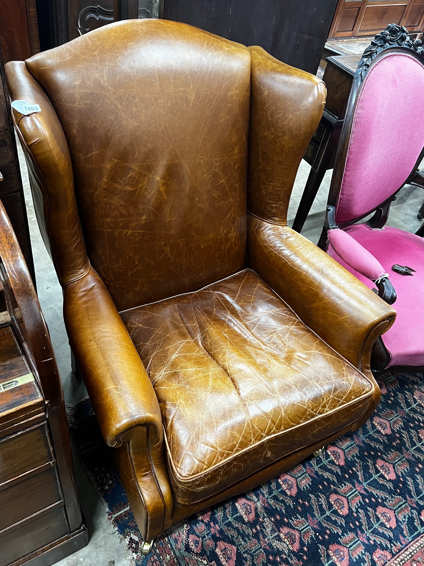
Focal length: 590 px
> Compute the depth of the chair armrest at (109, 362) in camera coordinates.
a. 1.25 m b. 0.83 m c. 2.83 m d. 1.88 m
a
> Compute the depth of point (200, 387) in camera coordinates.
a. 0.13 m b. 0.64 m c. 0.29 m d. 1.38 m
d
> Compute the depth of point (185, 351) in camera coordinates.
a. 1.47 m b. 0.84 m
a
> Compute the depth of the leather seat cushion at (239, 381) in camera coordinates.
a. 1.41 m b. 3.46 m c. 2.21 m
a
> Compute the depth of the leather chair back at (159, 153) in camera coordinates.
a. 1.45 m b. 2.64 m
a
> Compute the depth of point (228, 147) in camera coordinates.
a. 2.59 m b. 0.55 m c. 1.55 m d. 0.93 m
c
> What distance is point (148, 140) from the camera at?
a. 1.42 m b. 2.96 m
a
